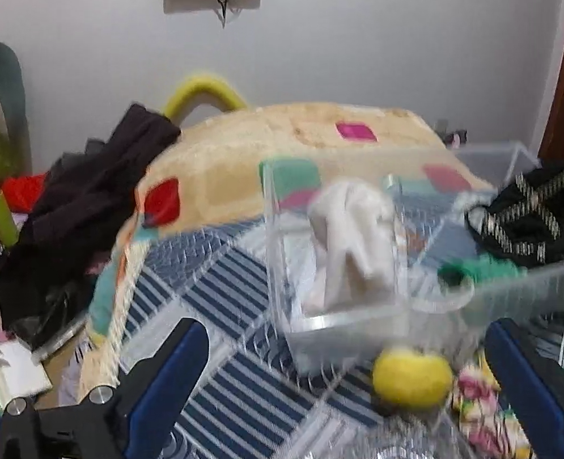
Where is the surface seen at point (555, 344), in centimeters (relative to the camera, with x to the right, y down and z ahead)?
(20.9, 9.4, 20.0)

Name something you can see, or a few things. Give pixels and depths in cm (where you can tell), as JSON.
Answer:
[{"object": "fuzzy yellow ball", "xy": [411, 379], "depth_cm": 17.2}, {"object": "quilt", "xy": [211, 290], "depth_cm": 28.1}, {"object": "clear bin", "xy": [325, 321]}, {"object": "cream cloth pouch", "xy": [353, 244], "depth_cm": 19.8}, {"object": "black bag", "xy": [546, 213], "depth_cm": 21.8}]

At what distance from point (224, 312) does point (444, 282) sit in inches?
6.56

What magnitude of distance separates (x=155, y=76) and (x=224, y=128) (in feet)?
2.90

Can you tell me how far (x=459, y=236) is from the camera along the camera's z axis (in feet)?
0.98

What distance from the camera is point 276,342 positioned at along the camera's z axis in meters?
0.24

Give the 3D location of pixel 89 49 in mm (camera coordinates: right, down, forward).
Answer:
(-887, -761, 1218)

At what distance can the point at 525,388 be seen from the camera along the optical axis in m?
0.07

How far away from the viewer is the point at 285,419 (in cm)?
19.8

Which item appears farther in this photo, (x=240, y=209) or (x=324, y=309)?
(x=240, y=209)

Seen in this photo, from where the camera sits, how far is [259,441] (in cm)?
18.8

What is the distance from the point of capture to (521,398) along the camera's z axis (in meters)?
0.07

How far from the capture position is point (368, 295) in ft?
0.66

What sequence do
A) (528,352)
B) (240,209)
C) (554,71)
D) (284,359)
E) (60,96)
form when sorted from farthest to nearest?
(554,71) > (60,96) > (240,209) > (284,359) > (528,352)

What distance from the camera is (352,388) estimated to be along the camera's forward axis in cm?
21.0

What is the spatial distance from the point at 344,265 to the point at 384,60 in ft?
5.29

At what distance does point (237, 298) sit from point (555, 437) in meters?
0.24

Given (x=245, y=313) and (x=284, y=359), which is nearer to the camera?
(x=284, y=359)
